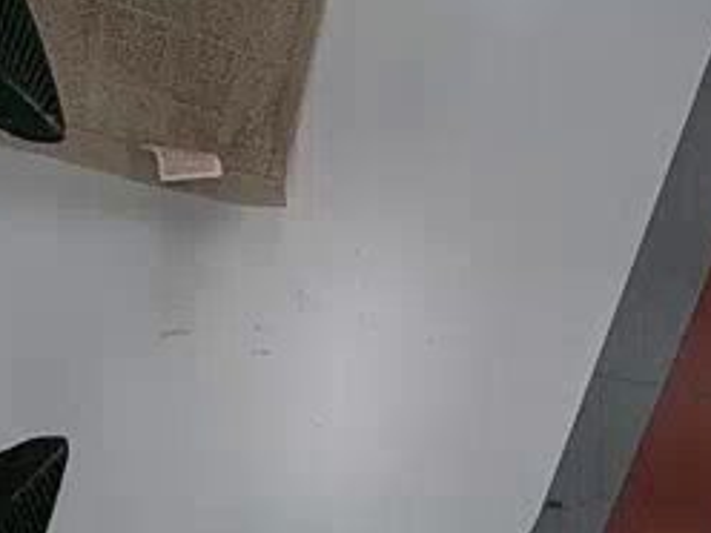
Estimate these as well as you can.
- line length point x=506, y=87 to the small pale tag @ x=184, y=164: 0.196m.
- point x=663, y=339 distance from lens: 1.924m.
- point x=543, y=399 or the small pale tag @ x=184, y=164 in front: The small pale tag @ x=184, y=164.
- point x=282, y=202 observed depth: 0.304m.
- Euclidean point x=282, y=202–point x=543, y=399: 0.256m.
